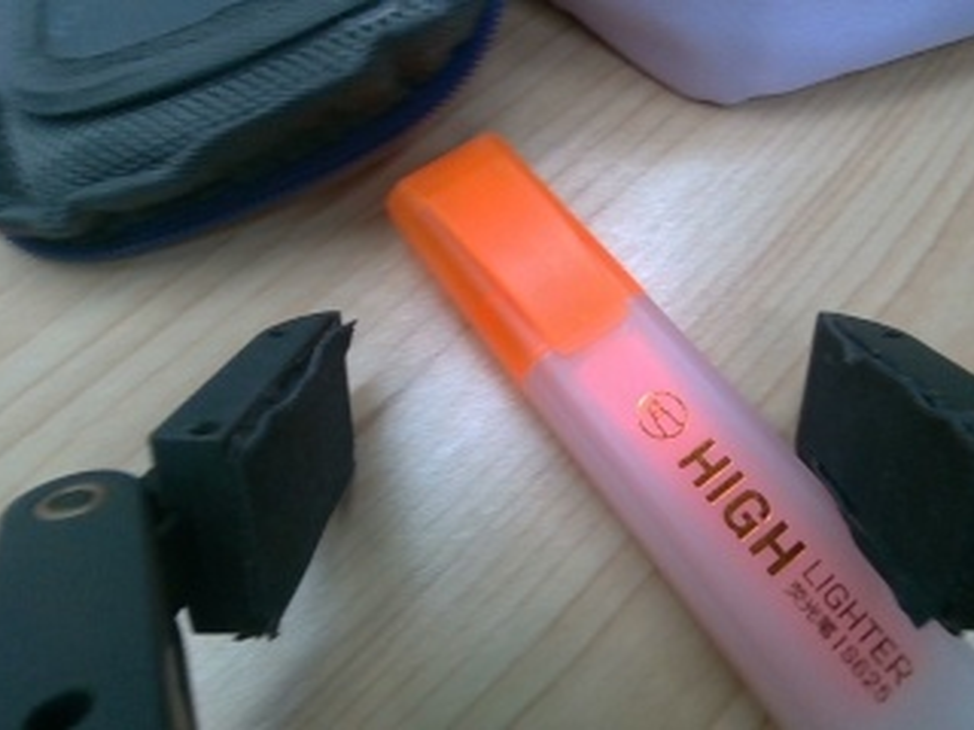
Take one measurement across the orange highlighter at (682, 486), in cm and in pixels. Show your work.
Physical span ≈ 2.3 cm
Edges: (634, 531), (755, 420)
Apparent span = √((755 - 634)² + (531 - 420)²) = 164 px
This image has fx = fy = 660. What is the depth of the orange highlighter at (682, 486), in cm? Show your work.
Depth = focal length × physical span / apparent span = 660 × 2.3 / 164 = 9.3 cm
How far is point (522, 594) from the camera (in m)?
0.096
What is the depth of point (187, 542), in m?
0.066
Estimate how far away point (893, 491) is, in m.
0.074
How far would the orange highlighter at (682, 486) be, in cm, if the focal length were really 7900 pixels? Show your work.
Depth = focal length × physical span / apparent span = 7900 × 2.3 / 164 = 110.8 cm
